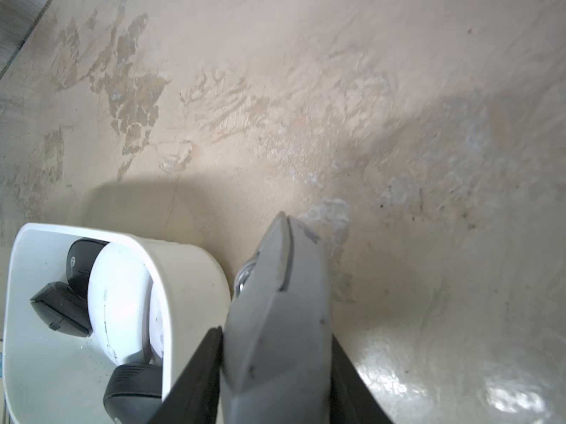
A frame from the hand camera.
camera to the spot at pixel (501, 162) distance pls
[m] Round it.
0.12 metres

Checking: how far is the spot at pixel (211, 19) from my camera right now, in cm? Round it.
21 centimetres

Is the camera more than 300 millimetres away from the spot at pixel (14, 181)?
yes

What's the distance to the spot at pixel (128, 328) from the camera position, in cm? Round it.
19 centimetres

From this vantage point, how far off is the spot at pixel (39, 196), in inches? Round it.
14 inches

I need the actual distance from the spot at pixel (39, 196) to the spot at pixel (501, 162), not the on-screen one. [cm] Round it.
56 centimetres

